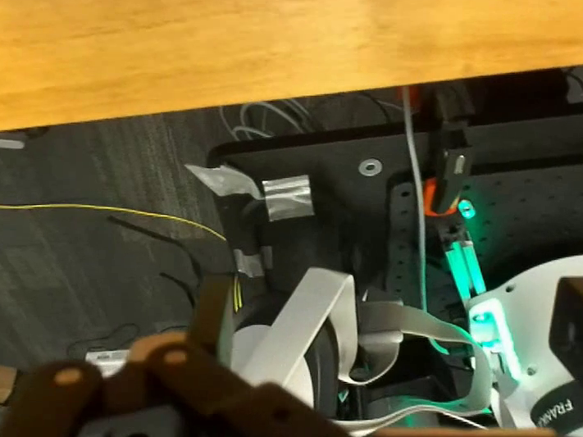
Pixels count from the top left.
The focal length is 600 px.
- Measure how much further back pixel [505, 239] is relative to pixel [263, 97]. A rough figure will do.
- Approximately 27 cm.
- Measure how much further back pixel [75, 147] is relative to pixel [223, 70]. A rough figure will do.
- Approximately 119 cm.
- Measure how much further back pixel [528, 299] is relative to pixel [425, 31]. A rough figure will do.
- Approximately 28 cm.
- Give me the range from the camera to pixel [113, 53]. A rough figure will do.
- Depth: 27 cm.
